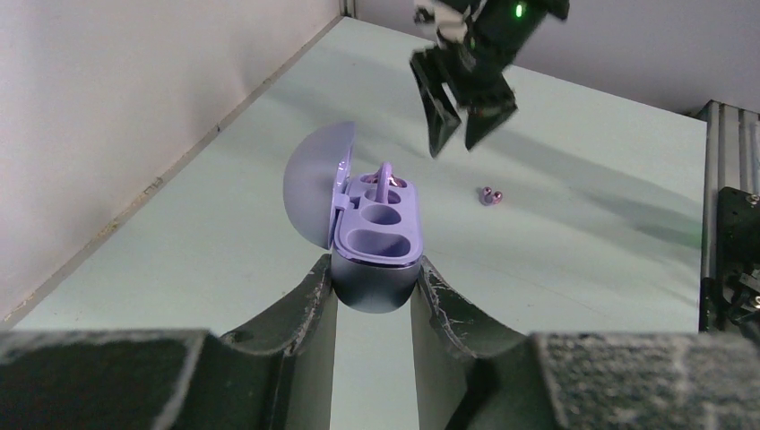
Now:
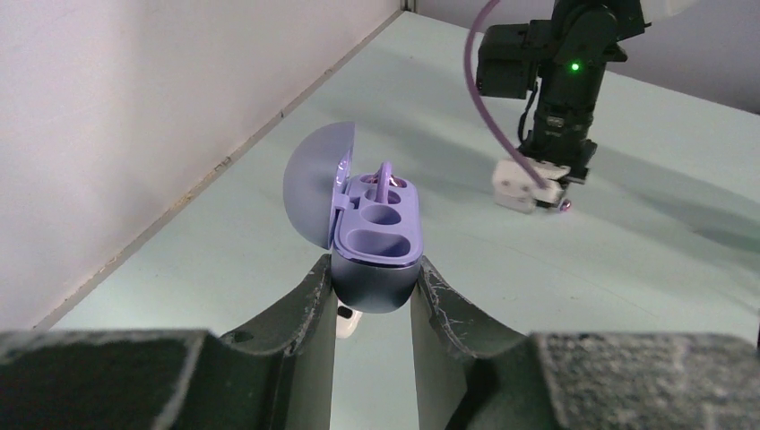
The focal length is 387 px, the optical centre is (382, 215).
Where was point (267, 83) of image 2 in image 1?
[200, 95]
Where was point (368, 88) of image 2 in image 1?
[311, 97]
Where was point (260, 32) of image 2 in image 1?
[187, 40]
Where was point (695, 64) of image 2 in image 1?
[625, 66]
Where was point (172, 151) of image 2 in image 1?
[91, 175]
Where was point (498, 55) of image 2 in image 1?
moved
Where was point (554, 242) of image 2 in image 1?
[508, 249]
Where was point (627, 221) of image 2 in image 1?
[576, 223]
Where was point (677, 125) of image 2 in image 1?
[614, 126]
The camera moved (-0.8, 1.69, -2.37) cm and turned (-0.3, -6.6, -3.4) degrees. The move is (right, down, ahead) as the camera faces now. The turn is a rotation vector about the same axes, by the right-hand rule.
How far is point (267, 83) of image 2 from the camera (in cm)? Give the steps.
In image 1: (200, 95)
Lens distortion: small
With the camera's turn undone = (200, 95) rotated by (0.3, 6.6, 3.4) degrees = (259, 89)
Parallax in x = 259 - 267 = -8 px, too small to triangulate
Estimated depth ≈ 63.1 cm
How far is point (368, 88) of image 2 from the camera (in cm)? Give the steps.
In image 1: (311, 97)
Lens distortion: small
With the camera's turn undone = (311, 97) rotated by (0.3, 6.6, 3.4) degrees = (363, 94)
Parallax in y = 94 - 88 = 6 px, too small to triangulate
Estimated depth ≈ 70.1 cm
